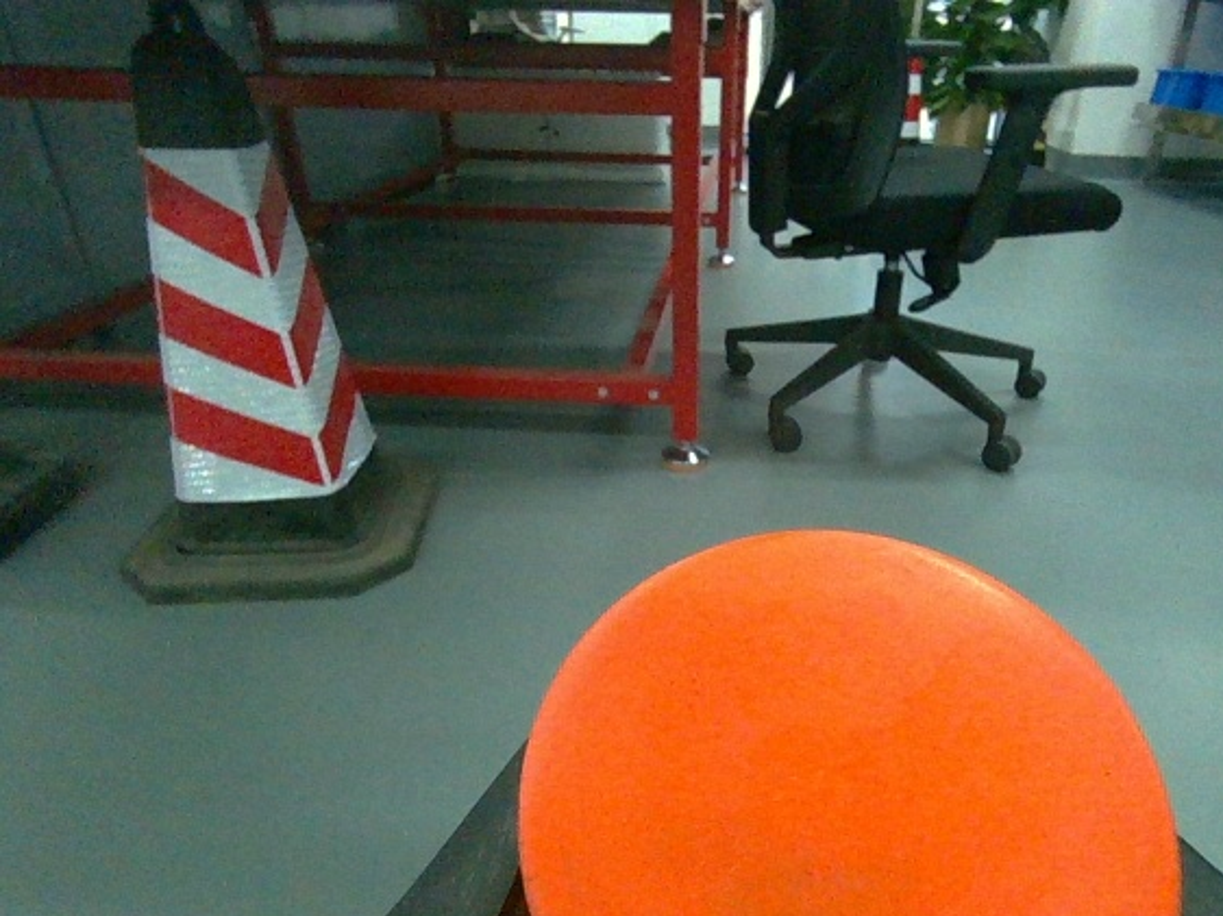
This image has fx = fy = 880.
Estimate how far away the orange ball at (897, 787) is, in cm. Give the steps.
True size ≈ 4.8 cm
Edge pixels: (521, 787), (1165, 787)
Apparent size = 1165 − 521 = 644 px
Distance from the camera = focal length × true size ÷ apparent size = 880 × 4.8 ÷ 644 = 6.6 cm
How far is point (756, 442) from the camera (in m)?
1.54
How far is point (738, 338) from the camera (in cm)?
179.8
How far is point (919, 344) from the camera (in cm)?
157.9
